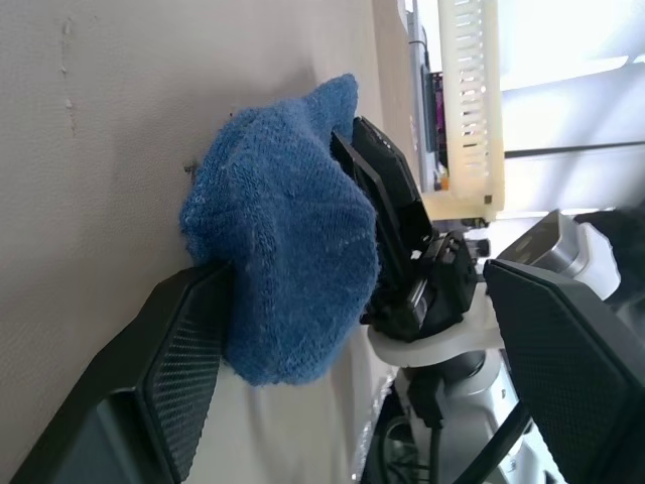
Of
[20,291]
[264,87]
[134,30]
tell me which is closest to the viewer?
[20,291]

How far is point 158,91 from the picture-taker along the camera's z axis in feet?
0.301

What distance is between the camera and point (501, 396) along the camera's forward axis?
215 mm

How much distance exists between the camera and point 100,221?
0.249 feet

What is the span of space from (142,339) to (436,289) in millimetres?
136

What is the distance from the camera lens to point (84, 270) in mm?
72

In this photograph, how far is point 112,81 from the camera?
8.1 centimetres

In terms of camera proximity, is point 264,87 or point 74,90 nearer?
point 74,90

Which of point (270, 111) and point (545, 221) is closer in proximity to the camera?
point (270, 111)

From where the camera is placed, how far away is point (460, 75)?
355 mm

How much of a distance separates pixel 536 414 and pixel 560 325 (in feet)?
0.069

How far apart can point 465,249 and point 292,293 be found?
0.113m

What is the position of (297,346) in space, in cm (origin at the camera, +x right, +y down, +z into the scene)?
(-0.6, 2.4, 9.4)

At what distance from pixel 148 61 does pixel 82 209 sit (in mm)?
40

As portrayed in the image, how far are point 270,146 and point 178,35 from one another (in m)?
0.036

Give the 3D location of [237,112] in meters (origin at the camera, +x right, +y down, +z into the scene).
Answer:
(-0.027, -0.041, 0.122)

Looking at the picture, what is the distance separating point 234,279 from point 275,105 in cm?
5.2

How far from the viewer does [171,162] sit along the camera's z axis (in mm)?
93

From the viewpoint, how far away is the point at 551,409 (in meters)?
0.072

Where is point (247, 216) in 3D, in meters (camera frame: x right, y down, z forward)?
(-0.018, -0.007, 0.092)

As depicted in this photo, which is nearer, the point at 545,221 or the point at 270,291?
the point at 270,291

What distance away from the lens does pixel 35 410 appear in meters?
0.063

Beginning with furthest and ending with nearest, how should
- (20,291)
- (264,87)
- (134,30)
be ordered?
(264,87) → (134,30) → (20,291)
